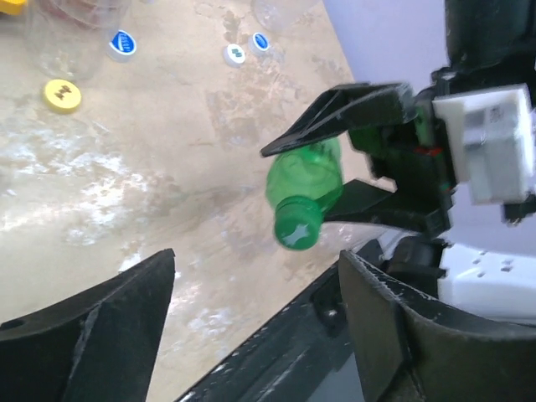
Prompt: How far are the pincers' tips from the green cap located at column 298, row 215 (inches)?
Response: Approximately 2.3 in.

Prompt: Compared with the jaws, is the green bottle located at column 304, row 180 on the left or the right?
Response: Right, I think.

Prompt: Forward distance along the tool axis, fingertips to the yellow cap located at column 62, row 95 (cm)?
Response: 19.5 cm ahead.

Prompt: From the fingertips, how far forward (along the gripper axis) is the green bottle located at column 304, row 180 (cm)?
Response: Roughly 8.4 cm.

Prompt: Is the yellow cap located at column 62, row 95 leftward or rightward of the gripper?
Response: Left, I think.

